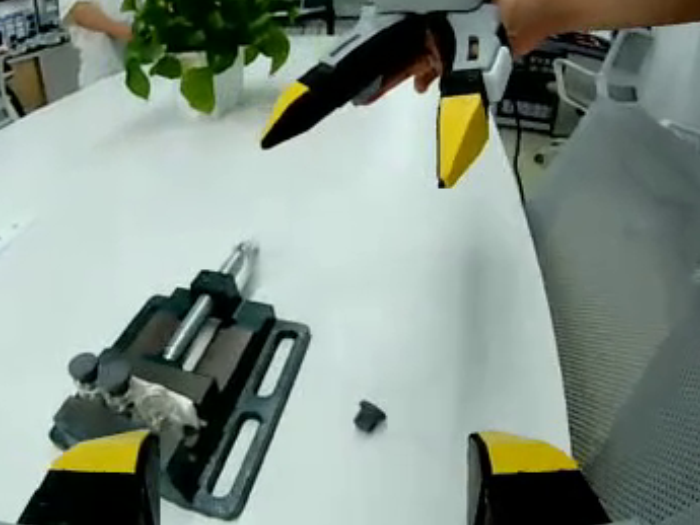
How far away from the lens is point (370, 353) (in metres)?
0.30

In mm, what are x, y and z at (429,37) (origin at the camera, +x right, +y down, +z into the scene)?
(55, -148, 253)

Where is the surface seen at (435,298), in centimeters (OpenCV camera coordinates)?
(7.0, 3.0, 34.8)

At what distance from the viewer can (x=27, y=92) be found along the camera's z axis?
10.634 feet

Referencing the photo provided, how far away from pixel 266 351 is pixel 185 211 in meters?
0.25

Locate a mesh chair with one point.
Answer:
(676, 333)

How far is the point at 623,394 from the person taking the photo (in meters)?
0.24

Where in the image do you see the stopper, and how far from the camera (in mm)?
[366, 418], 241 mm

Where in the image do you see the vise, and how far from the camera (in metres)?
(179, 380), 0.218 metres

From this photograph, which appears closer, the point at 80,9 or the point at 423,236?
the point at 423,236

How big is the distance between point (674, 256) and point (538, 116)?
2845mm

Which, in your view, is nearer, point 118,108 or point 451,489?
point 451,489

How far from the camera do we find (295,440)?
0.24 metres

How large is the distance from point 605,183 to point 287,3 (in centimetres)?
63.4

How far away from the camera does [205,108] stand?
689mm

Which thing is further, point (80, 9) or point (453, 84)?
point (80, 9)

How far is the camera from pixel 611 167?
33.5cm

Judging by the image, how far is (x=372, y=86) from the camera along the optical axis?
26.7 centimetres

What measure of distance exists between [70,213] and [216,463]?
1.352 ft

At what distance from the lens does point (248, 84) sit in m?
0.99
